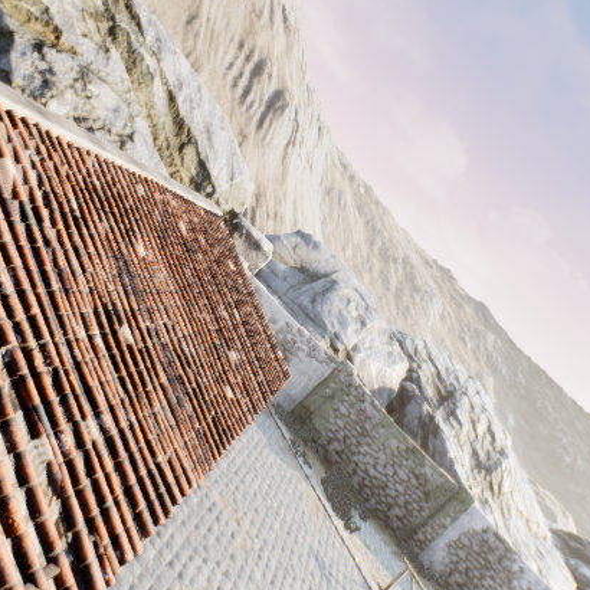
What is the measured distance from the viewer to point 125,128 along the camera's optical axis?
528 inches

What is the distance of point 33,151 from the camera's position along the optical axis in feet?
15.2

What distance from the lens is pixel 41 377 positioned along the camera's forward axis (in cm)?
358

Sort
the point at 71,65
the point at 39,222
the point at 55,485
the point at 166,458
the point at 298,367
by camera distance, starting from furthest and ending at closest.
the point at 298,367, the point at 71,65, the point at 166,458, the point at 39,222, the point at 55,485

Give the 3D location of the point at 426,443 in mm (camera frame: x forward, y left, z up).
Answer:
(20183, -5735, -6356)

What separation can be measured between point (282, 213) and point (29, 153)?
1507 inches

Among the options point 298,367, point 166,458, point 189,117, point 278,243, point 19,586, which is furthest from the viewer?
point 278,243

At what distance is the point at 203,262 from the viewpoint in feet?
27.5

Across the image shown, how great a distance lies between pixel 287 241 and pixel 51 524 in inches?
803

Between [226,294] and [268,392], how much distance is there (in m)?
1.97

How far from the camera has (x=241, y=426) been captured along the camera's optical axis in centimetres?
677

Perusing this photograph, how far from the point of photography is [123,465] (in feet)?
13.2

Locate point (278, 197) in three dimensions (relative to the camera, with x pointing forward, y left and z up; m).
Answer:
(42.37, 1.48, 9.17)

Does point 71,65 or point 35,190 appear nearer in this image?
point 35,190

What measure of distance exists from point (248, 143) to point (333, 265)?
19.7 m

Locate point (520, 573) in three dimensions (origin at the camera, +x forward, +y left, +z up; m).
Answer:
(17.18, -8.24, -10.06)

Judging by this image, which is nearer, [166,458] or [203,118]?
[166,458]

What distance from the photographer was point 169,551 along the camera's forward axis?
871 cm

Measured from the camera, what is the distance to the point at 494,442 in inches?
1058

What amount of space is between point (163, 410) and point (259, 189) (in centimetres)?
3603

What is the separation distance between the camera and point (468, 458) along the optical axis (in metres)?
24.1

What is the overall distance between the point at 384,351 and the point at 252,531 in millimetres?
12247

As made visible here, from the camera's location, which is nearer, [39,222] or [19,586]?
[19,586]
